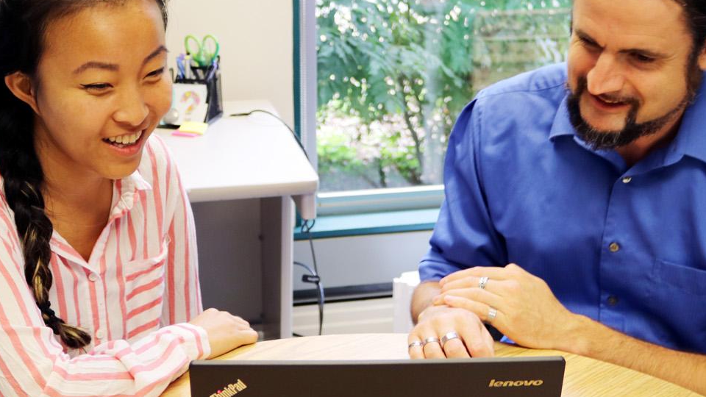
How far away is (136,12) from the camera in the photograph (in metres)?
1.31

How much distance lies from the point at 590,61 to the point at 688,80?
0.15 meters

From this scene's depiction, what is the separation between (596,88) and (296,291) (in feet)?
5.31

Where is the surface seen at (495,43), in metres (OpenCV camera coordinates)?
(0.43, -0.47, 2.97)

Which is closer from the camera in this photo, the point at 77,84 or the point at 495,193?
the point at 77,84

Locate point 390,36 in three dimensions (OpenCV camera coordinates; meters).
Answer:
(0.11, -0.48, 2.89)

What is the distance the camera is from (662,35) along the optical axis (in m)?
1.43

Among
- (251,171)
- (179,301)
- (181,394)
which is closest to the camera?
(181,394)

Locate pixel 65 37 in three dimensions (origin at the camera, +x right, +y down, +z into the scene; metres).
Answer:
(-0.37, -0.21, 1.29)

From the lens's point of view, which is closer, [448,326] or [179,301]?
[448,326]

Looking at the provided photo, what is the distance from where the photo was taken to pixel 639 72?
57.5 inches

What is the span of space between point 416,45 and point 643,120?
4.92 feet

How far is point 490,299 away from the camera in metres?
1.39

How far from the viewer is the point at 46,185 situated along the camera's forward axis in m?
1.38

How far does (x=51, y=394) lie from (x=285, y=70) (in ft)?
5.36

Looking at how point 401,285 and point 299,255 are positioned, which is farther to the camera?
point 299,255

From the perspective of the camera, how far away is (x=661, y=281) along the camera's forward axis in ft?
4.96

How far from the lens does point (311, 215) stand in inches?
82.8

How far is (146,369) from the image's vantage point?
1.24m

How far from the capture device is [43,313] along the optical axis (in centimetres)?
136

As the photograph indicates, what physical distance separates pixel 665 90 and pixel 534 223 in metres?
0.29

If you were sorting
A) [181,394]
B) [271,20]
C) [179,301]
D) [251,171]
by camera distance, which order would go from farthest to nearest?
1. [271,20]
2. [251,171]
3. [179,301]
4. [181,394]

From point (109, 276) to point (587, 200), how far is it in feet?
2.45
